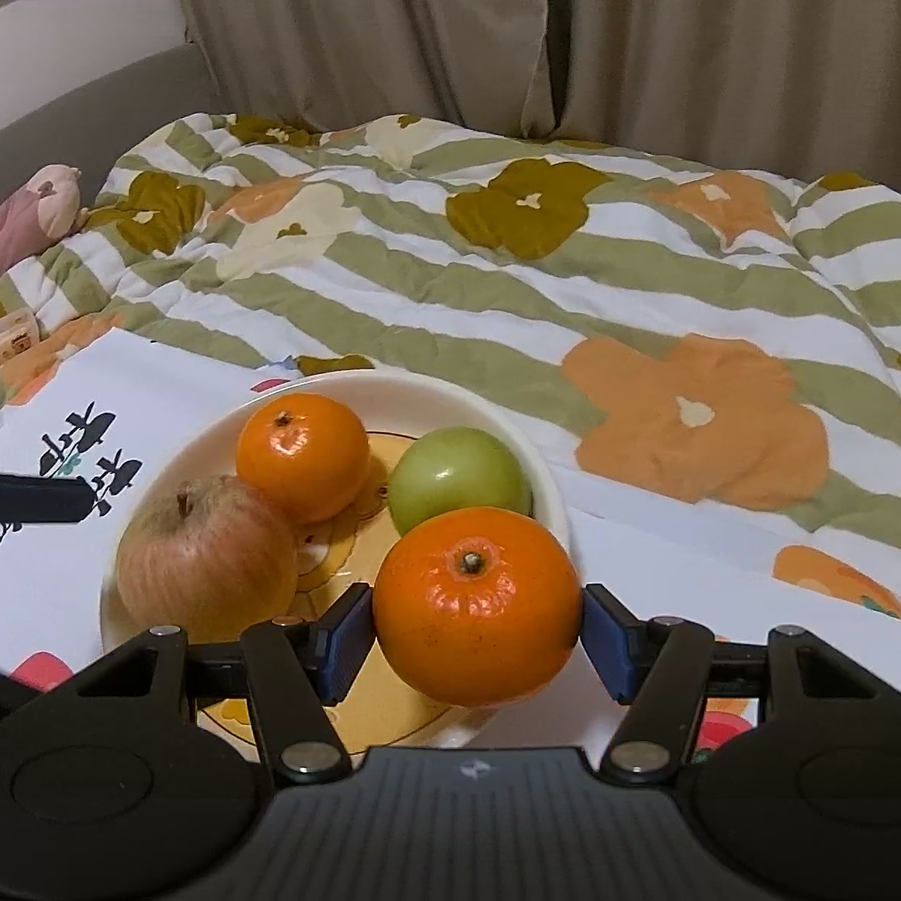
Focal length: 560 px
[request] gripper aperture needed for the orange at (x=479, y=591) (millimeters)?
[reply] Around 48 millimeters.
[request] which one closer to camera, the green apple or the orange at (x=479, y=591)?
[reply] The orange.
